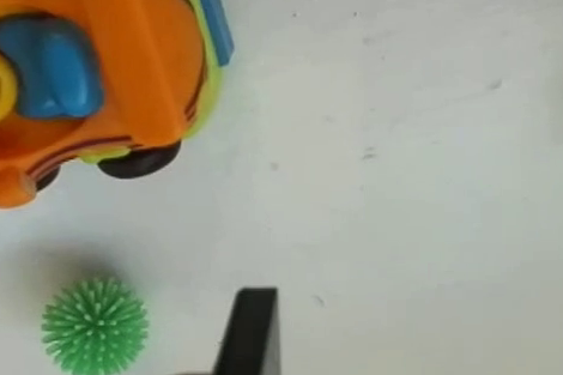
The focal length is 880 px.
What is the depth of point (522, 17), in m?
0.30
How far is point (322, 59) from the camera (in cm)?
30.2
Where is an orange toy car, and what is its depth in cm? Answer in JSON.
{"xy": [24, 68], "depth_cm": 25.3}
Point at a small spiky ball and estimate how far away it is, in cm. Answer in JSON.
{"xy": [95, 330], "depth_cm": 32.3}
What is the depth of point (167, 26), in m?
0.24
